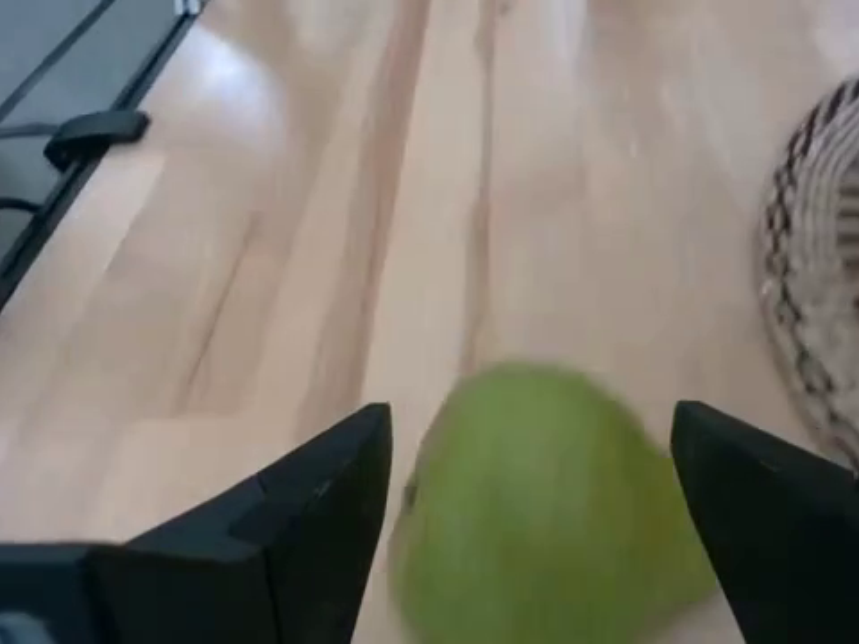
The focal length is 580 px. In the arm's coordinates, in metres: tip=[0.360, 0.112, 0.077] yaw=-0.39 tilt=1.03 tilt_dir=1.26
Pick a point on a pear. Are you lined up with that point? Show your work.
Pear: at (546, 548)
Spot straight below the gripper: (549, 558)
Gap right in the picture ≈ 0.001 m
Gap up in the picture ≈ -0.010 m
Picture right, in the arm's axes = (cos(yaw), sin(yaw)) = (cos(-0.39), sin(-0.39)) = (0.925, -0.380)
Picture up, in the arm's axes = (-sin(yaw), cos(yaw)) = (0.380, 0.925)
Move = gap right × picture right + gap up × picture up = 0.001 × (0.925, -0.380) + (-0.010) × (0.380, 0.925) = (-0.003, -0.010) m
New position = tip + move = (0.360, 0.112) + (-0.003, -0.010) = (0.357, 0.102) m
Distance to move = √((-0.003)² + (-0.010)²) = 0.010 m
Lined up (within 0.02 m)? 0.010 < 0.02, so yes
